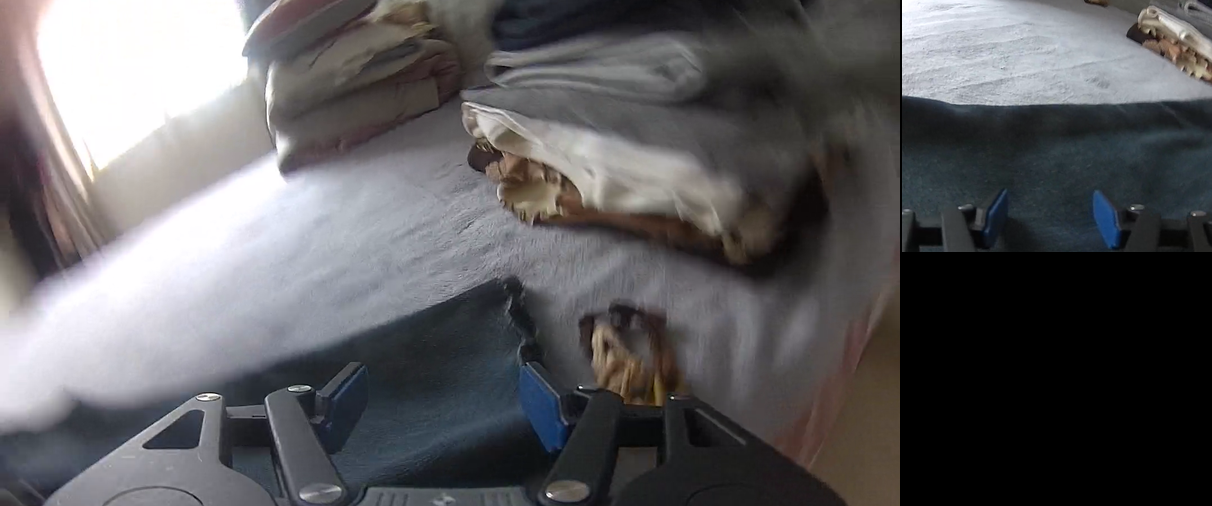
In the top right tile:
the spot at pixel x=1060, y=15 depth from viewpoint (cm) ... 66.9
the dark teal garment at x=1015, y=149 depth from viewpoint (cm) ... 21.4
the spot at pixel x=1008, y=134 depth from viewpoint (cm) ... 22.2
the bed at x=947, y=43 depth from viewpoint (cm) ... 38.5
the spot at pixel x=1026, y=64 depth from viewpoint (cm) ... 37.5
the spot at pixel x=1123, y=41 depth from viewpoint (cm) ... 58.9
